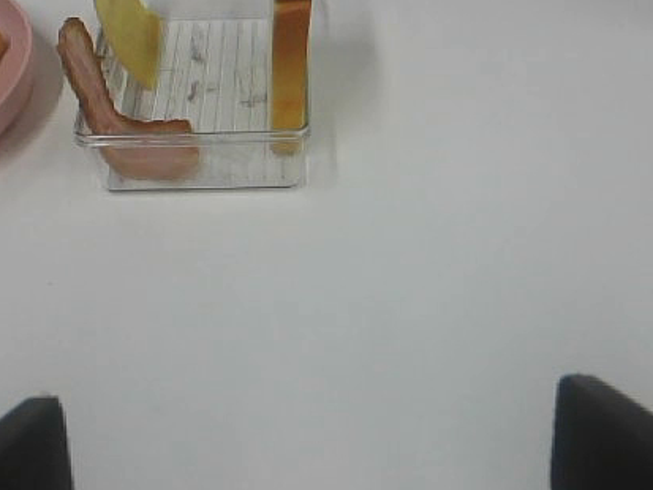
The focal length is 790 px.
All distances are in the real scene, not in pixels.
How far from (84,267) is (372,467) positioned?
19.3 cm

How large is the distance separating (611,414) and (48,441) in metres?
0.075

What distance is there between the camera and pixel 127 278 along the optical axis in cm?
43.0

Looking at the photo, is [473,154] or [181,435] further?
[473,154]

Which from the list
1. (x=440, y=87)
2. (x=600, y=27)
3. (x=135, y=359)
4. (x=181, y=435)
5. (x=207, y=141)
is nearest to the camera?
(x=181, y=435)

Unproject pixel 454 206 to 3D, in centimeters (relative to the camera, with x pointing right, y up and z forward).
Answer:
(7.5, 2.3, 46.4)

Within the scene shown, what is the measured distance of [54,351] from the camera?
1.316 feet

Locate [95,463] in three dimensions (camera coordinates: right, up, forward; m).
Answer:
(-0.106, -0.101, 0.363)

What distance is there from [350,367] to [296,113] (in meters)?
0.157

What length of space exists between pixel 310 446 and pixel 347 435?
18 millimetres

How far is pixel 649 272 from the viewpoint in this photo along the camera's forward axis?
43.3cm

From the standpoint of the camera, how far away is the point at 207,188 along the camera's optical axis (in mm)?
473

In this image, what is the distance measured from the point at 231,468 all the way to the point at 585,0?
43.5 cm

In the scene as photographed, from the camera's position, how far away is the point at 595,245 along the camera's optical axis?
44.5 cm

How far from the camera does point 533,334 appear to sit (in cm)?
40.7

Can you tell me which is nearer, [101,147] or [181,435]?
[181,435]

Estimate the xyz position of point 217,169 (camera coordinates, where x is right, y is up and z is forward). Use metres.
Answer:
(-0.064, 0.044, 0.461)

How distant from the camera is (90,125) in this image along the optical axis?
1.467 ft

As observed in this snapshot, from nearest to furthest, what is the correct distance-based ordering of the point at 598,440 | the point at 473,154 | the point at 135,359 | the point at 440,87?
the point at 598,440 < the point at 135,359 < the point at 473,154 < the point at 440,87

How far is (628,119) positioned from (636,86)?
0.035 metres

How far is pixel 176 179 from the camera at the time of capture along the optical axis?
465 mm

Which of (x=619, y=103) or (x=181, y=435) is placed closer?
(x=181, y=435)

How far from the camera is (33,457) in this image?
10.2cm
